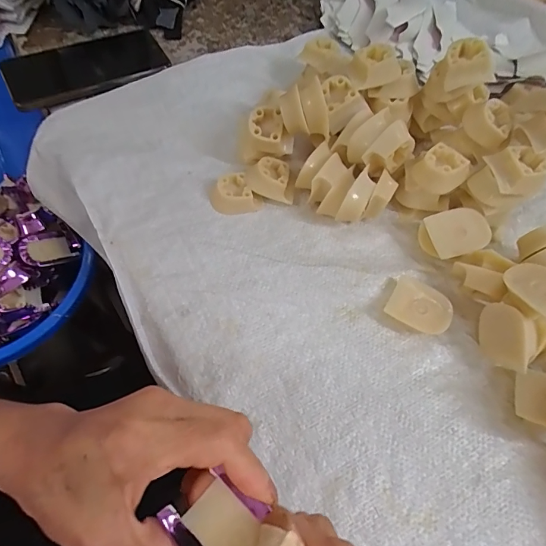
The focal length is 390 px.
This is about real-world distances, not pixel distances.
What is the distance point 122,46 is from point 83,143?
6.89 inches

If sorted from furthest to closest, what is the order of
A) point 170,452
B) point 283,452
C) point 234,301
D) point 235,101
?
point 235,101, point 234,301, point 283,452, point 170,452

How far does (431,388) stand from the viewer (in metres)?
0.29

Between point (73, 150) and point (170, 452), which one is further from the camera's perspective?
point (73, 150)

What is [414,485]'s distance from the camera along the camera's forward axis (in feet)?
0.84

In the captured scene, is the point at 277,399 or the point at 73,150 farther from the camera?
the point at 73,150

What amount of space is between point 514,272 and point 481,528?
0.566 ft

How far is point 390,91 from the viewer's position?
34.4cm

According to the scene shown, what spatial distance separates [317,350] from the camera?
11.68 inches

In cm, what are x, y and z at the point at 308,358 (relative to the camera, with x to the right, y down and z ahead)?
(2.7, 6.4, 29.2)

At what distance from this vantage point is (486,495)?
25.6cm

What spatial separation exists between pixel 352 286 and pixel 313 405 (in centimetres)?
10.0

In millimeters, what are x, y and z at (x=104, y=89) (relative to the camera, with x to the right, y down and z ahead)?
(-173, -189, 398)

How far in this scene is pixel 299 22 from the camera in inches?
20.01

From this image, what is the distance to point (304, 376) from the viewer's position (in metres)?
0.28

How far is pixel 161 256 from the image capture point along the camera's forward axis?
12.58 inches

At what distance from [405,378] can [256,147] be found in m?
0.23

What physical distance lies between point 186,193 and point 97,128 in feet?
0.37

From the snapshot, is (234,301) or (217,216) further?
(217,216)

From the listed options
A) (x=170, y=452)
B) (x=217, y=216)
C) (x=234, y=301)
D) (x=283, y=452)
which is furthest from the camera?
(x=217, y=216)

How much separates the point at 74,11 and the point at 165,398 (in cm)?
47.7

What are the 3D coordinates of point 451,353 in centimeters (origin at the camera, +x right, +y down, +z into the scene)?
(13.8, 6.2, 30.0)

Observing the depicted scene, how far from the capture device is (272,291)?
0.31 metres
